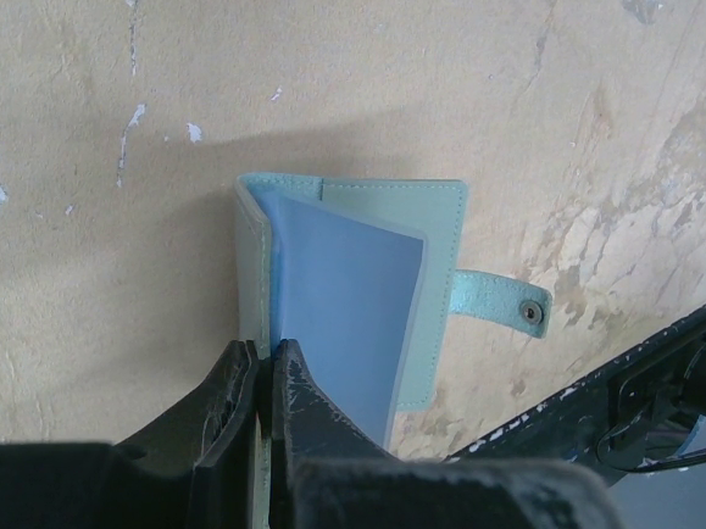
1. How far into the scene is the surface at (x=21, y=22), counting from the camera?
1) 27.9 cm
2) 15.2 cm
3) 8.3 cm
2
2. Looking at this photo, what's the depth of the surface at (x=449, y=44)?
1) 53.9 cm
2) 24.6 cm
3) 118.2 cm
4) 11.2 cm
2
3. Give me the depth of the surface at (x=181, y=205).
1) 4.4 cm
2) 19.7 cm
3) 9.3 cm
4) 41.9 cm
2
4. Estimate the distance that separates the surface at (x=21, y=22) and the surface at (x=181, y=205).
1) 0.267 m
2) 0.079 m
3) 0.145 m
2
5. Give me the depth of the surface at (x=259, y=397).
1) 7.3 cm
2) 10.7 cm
2
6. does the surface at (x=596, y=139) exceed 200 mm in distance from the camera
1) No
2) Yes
2
